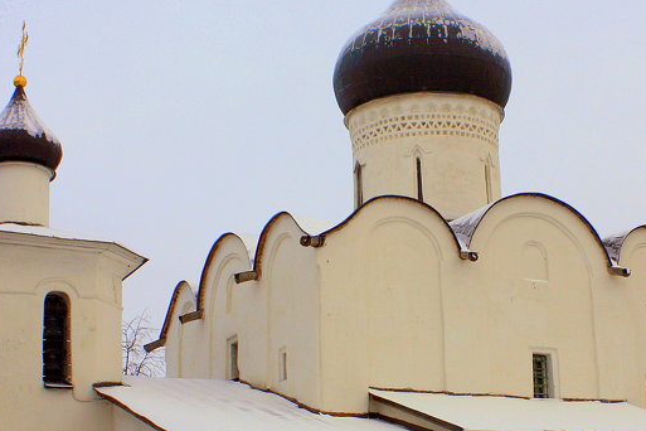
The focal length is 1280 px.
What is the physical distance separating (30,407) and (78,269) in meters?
1.97

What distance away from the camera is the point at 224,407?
1658 centimetres

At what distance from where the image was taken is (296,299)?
18.0 metres

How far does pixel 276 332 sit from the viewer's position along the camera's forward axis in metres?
18.5

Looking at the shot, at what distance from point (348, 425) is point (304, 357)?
1.50 meters

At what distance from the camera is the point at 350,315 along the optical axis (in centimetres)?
1750

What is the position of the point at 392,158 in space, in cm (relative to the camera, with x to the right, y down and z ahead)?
(115, -94, 2124)

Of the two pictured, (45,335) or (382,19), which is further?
(382,19)

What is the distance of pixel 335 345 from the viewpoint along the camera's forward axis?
17.2 meters

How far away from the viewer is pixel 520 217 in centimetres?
1932

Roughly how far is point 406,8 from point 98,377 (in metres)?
8.42

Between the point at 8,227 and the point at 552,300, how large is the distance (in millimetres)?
7858

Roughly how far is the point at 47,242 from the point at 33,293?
686 millimetres

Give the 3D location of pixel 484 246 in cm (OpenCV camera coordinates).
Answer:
(238, 45, 1886)

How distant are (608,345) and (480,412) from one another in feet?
11.3

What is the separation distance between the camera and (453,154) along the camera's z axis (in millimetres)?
21126

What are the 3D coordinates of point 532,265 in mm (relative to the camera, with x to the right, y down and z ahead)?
(3148, 743, 19179)

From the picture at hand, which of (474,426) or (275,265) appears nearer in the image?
(474,426)

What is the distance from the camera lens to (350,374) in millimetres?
17276

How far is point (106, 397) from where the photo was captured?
663 inches

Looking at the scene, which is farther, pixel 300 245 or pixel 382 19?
pixel 382 19
